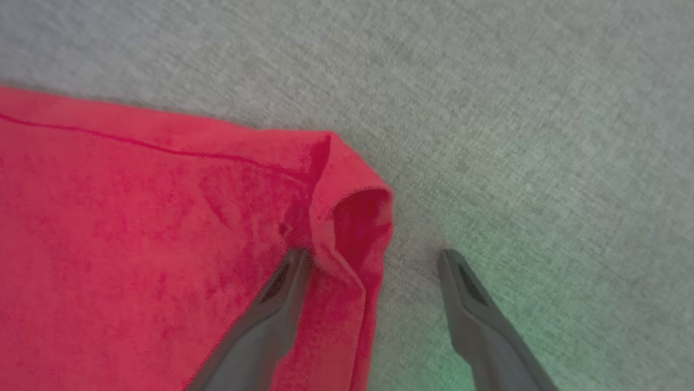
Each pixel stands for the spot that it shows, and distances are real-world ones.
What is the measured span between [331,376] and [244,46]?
10.7 centimetres

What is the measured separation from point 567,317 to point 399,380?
62mm

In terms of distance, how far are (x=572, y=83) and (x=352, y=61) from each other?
0.254 feet

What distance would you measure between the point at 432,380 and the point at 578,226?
0.07 meters

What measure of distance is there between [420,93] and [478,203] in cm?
4.1

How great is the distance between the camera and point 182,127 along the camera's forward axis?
0.11m

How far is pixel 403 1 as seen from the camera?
4.23 inches

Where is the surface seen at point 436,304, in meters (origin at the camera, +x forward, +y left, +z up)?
(0.106, -0.029, -0.035)

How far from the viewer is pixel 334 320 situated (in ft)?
0.34

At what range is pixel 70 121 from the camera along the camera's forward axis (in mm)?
103

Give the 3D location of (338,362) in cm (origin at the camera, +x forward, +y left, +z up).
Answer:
(10.1, 0.3, -5.1)

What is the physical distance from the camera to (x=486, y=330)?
7.3cm

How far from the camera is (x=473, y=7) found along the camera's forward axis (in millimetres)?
109

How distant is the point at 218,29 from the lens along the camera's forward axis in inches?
4.27

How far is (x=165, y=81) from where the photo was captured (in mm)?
109

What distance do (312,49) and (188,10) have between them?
0.04 meters

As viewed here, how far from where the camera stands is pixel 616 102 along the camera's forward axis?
113 millimetres

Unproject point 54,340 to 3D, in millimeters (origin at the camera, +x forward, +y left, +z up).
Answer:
(105, 91, -45)
